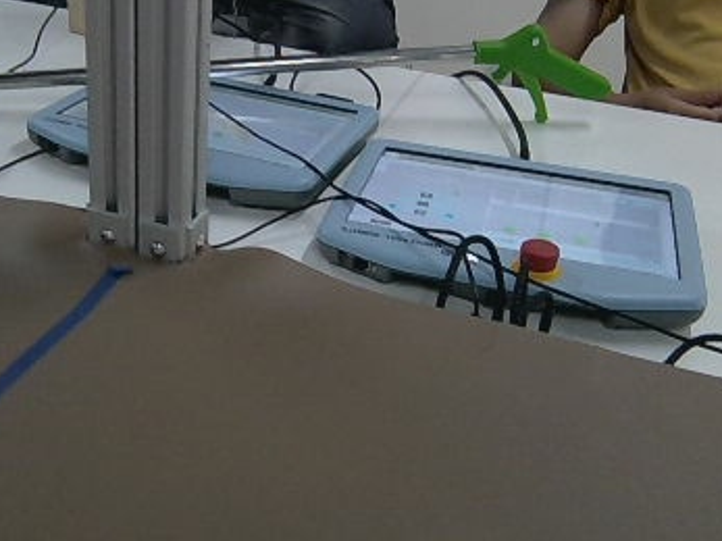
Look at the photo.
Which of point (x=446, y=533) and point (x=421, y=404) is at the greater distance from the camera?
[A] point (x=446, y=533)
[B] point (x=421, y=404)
[B] point (x=421, y=404)
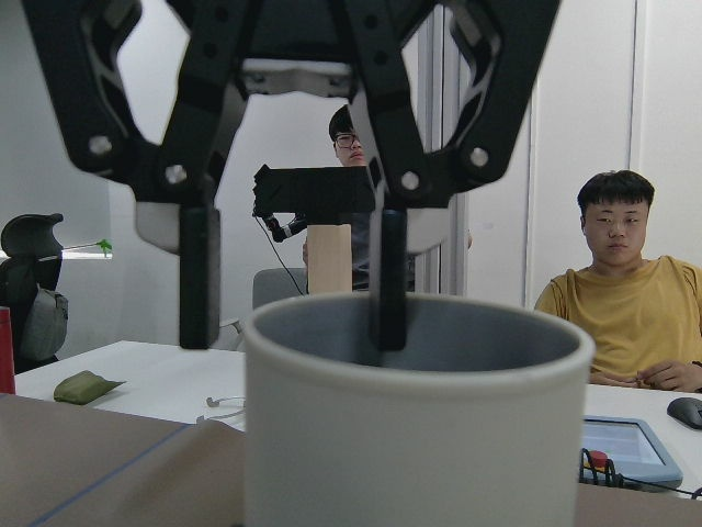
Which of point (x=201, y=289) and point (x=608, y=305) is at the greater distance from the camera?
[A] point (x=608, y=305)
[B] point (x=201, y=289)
[A] point (x=608, y=305)
